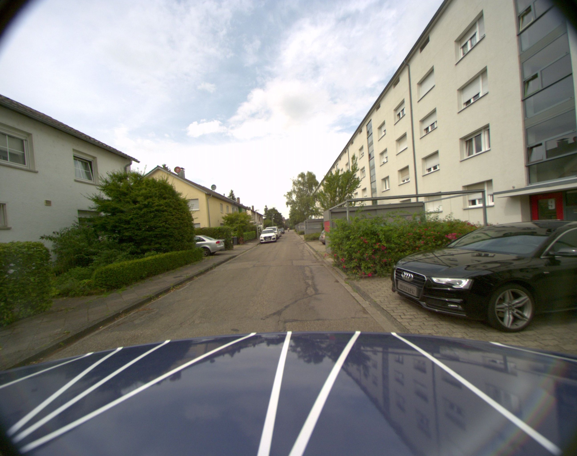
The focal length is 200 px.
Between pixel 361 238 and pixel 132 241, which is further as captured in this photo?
pixel 132 241

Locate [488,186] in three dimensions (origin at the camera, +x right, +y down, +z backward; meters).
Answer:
(10.36, -2.26, -10.53)

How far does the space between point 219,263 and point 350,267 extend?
7000mm

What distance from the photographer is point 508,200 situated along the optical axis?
871 centimetres

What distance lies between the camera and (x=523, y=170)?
28.6 ft

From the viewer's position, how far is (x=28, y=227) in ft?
23.3

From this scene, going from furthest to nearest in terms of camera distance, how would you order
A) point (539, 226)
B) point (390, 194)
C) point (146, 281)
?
1. point (390, 194)
2. point (539, 226)
3. point (146, 281)

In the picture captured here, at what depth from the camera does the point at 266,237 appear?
73.9ft

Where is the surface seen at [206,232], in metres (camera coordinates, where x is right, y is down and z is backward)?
(-6.78, 0.16, -16.47)

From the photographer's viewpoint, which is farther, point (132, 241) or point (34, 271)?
point (132, 241)

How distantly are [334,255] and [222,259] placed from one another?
291 inches

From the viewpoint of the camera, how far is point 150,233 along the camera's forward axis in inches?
330

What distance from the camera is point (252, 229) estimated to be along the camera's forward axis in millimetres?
30609

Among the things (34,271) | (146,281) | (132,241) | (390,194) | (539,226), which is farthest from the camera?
(390,194)

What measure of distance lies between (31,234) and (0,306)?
561 cm

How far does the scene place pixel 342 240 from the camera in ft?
20.4

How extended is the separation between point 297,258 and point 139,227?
7.11 m

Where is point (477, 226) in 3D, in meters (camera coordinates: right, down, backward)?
(10.23, -0.20, -11.04)

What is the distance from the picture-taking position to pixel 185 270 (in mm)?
9246

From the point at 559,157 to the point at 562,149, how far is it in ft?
1.16

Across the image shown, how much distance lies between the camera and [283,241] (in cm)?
2448

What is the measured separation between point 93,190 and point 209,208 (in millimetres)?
12753

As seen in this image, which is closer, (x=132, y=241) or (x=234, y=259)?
(x=132, y=241)
